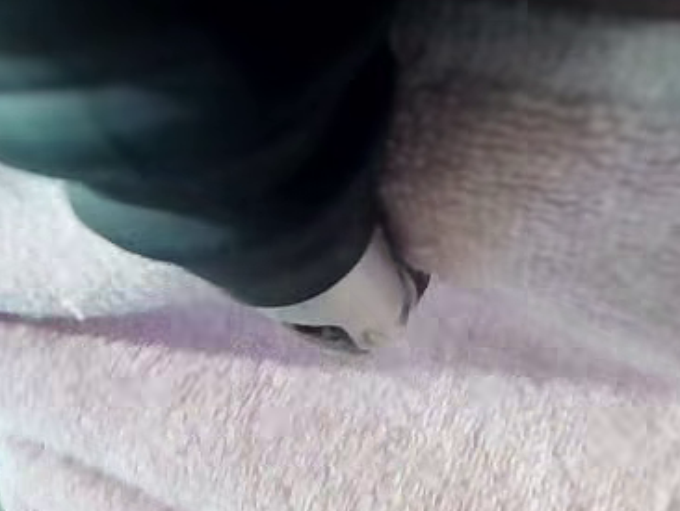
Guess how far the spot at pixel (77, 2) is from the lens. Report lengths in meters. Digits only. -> 0.039
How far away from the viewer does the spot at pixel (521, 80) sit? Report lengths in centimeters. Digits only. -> 6.8
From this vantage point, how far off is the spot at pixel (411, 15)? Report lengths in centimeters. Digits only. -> 6.8
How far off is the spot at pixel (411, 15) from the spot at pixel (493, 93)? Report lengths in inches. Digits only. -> 0.5
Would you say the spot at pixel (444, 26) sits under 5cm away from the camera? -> no
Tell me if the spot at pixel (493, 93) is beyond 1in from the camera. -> yes
